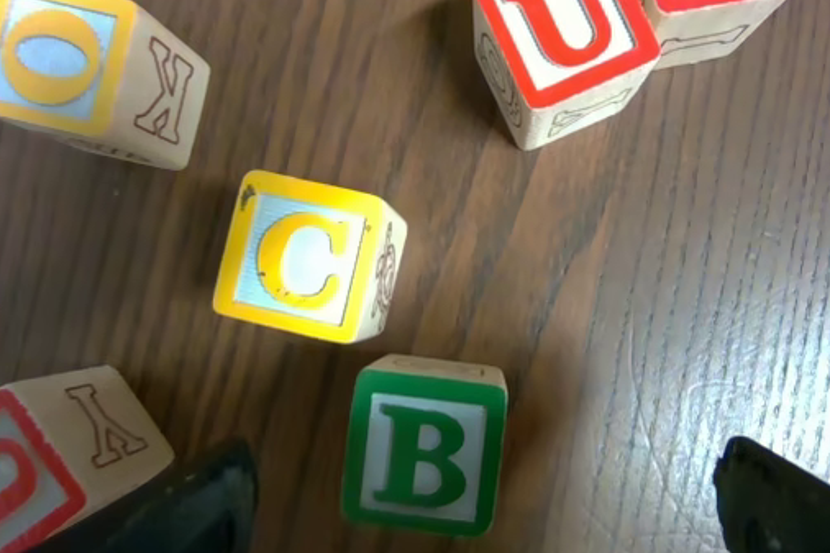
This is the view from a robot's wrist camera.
Query: Does the red-lettered cube at x=59, y=445 appear on the left or right relative to the tool tip?
Result: left
Query: Does the block at x=89, y=74 appear on the left or right relative to the tool tip?
Result: left
Query: How much up-down offset separates the block at x=89, y=74 from the TCP's approach line in the tool frame?
Result: up by 2.5 inches
Query: what's the forward distance to the block at x=89, y=74 from the fingertips along the tool axis
Result: 1.8 inches
Query: What's the depth to the red-lettered cube at x=59, y=445?
Result: 4.2 inches
